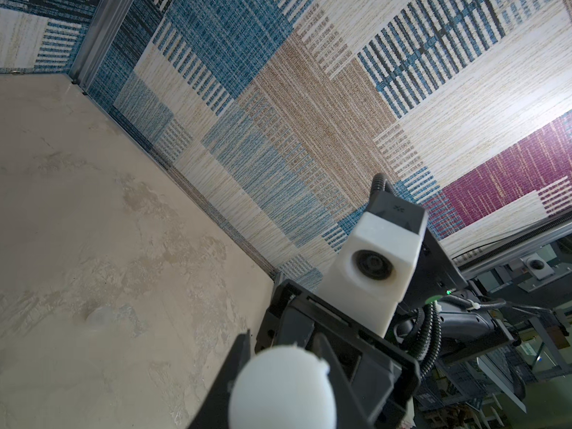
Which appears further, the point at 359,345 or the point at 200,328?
the point at 200,328

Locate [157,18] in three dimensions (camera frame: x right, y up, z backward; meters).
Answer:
(-0.282, 0.402, -0.522)

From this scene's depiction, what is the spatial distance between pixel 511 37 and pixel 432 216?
1.197 ft

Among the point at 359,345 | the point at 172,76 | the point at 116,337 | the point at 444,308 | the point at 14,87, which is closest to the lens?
the point at 359,345

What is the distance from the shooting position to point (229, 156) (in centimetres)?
64.7

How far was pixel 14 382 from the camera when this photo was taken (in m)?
0.272

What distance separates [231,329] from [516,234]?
746mm

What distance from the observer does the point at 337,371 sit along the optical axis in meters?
0.076

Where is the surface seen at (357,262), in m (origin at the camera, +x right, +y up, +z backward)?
(0.039, -0.025, -0.137)

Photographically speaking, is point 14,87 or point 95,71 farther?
point 95,71

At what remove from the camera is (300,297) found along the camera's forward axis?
0.563 feet

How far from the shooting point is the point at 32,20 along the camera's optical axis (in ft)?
1.394

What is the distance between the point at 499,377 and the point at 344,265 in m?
0.816

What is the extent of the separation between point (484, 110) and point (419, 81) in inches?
5.90

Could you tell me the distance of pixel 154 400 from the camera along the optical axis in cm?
36.5

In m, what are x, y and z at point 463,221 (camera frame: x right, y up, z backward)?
(0.457, -0.017, -0.643)

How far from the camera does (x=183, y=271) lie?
20.30 inches

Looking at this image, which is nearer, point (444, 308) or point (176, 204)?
point (444, 308)

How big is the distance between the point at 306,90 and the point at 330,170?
18.7 cm

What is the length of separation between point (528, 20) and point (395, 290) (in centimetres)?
60.9

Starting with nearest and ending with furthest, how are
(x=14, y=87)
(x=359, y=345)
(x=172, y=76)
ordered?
(x=359, y=345), (x=14, y=87), (x=172, y=76)

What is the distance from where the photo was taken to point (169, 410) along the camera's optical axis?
1.224ft

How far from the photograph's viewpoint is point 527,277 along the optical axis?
689 mm
